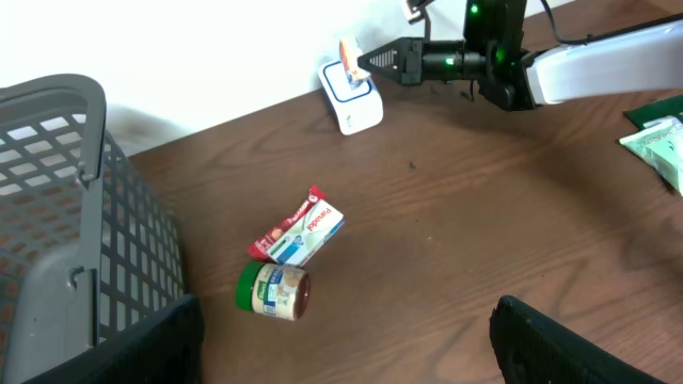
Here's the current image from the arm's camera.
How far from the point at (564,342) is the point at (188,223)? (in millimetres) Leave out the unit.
609

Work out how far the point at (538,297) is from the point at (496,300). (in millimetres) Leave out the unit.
57

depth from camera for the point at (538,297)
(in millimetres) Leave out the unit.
477

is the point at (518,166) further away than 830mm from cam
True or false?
False

